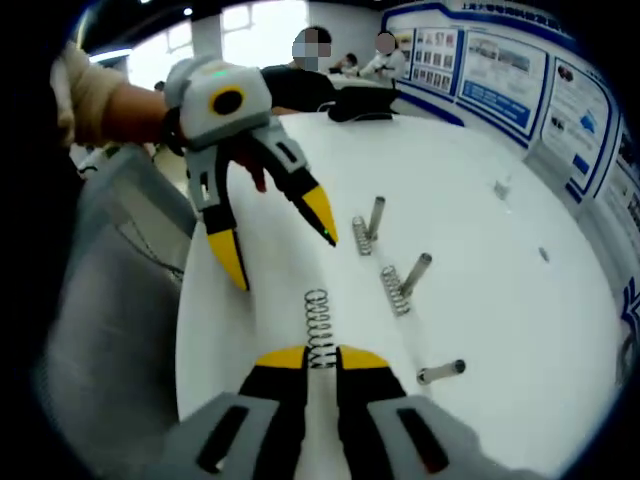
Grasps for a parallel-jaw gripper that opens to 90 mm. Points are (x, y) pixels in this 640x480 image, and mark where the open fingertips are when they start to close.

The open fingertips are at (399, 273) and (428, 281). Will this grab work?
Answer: Yes

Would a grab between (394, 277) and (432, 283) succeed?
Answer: Yes

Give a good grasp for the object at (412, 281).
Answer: [[404, 264], [424, 290]]

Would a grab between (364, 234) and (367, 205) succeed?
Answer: Yes

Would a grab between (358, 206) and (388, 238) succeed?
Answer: Yes

